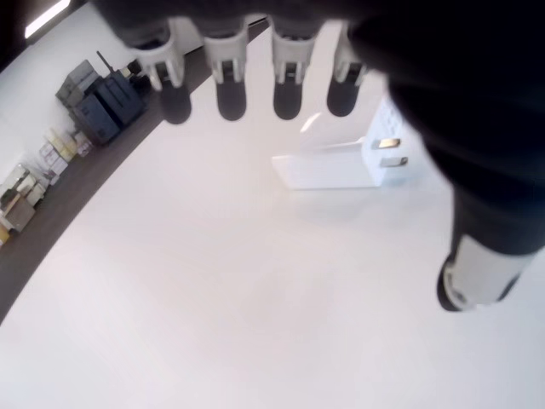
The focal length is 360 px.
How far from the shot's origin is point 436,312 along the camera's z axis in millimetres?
124

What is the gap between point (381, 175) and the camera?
18.7 cm
